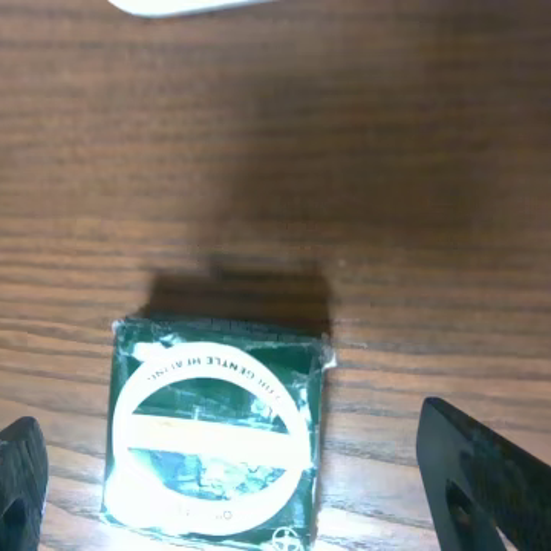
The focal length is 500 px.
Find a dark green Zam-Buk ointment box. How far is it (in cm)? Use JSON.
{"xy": [215, 414], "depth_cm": 12.9}
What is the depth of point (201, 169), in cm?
16.7
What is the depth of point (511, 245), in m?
0.147
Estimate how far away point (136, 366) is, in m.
0.134
